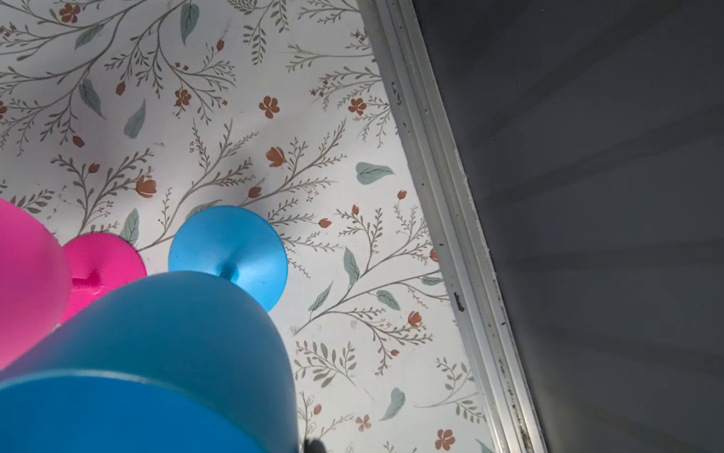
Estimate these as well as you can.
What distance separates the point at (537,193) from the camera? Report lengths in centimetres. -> 30
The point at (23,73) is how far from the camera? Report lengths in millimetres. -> 251
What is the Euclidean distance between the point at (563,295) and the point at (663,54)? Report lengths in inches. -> 6
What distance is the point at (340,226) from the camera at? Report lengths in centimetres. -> 30
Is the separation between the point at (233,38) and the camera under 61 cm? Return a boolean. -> True
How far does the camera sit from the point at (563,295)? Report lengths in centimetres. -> 30
